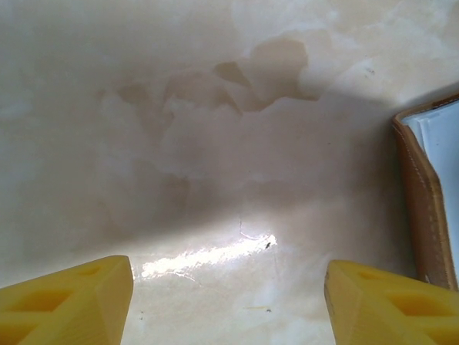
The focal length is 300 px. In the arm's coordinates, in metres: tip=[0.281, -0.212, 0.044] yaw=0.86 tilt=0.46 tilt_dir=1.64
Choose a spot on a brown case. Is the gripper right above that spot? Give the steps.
Brown case: at (415, 190)
Where the gripper would land: (203, 236)
Offset right in the image ≈ 0.092 m
Offset up in the image ≈ 0.017 m
Image right, in the arm's axes = (cos(yaw), sin(yaw)) = (cos(0.86), sin(0.86)) = (0.652, 0.758)
Image up, in the arm's axes = (-sin(yaw), cos(yaw)) = (-0.758, 0.652)
Move = offset right * image right + offset up * image up = 0.092 * (0.652, 0.758) + 0.017 * (-0.758, 0.652) = (0.047, 0.081) m
Target = tip + move = (0.281, -0.212) + (0.047, 0.081) = (0.328, -0.131) m
Length of the move = sqrt(0.047^2 + 0.081^2) = 0.094 m
Lined up (within 0.02 m)? 0.094 >= 0.02, so no
